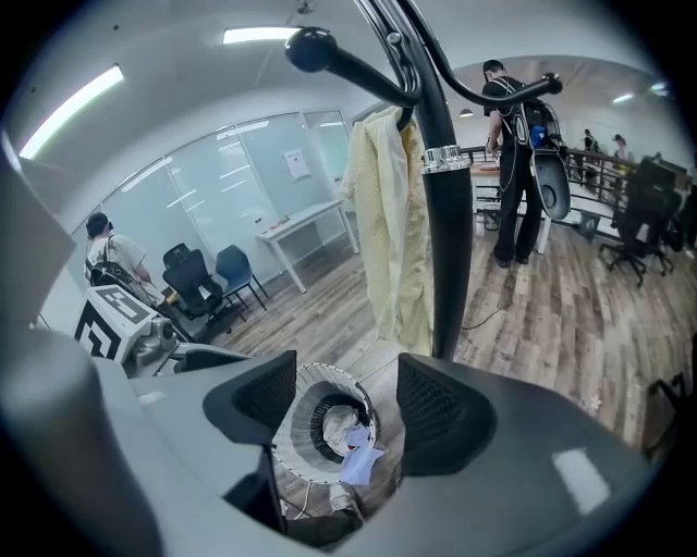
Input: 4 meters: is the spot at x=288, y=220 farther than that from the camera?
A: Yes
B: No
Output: B
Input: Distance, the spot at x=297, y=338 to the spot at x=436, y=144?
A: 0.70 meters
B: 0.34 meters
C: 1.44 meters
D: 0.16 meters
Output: C
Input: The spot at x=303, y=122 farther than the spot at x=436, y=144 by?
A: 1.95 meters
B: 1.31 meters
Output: A
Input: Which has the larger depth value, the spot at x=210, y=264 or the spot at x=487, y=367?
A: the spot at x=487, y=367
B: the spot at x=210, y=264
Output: B
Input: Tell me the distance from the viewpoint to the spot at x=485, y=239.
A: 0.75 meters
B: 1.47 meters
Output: B
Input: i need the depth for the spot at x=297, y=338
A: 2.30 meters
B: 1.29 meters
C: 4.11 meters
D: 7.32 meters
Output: B
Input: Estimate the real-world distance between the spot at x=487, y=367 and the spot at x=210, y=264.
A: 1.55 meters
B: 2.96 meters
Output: B
